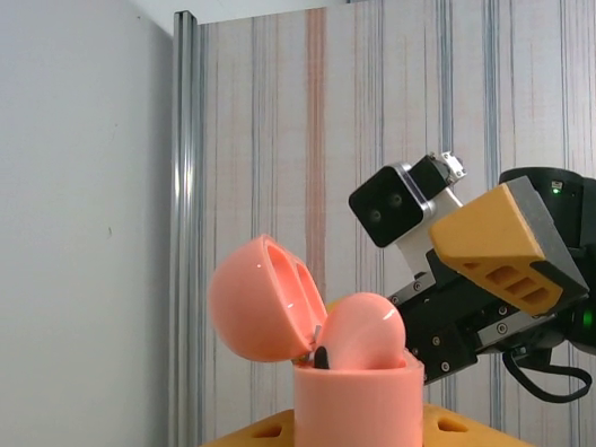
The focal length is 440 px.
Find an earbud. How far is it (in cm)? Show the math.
Pixel: (364, 333)
Edges: (323, 331), (404, 331)
Span in the image = 404 - 323 = 81 px
Real span ≈ 1.3 cm
Distance = focal length * real span / span in the image = 440 * 1.3 / 81 = 7.1 cm
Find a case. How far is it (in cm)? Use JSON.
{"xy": [358, 440], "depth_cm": 6.2}
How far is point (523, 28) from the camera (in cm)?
70.8
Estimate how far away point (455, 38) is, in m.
0.734
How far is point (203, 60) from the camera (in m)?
0.842
